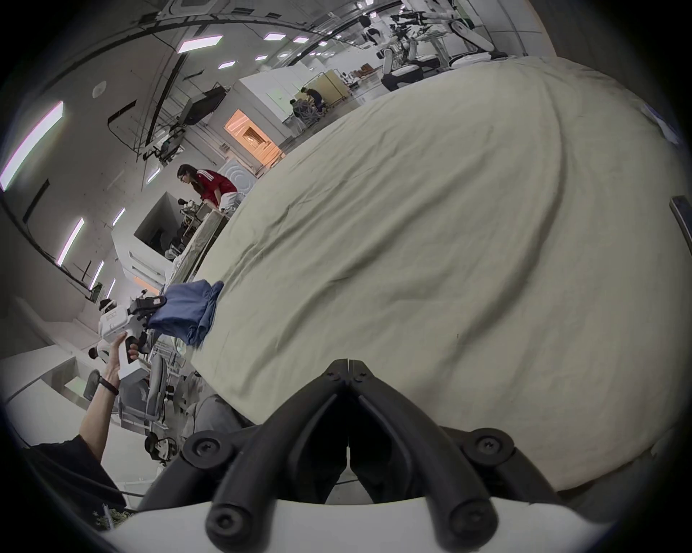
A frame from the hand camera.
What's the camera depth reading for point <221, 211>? 179.1 cm
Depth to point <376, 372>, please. 13.5 cm
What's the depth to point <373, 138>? 37.2 cm
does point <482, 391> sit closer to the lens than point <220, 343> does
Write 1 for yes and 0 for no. 1
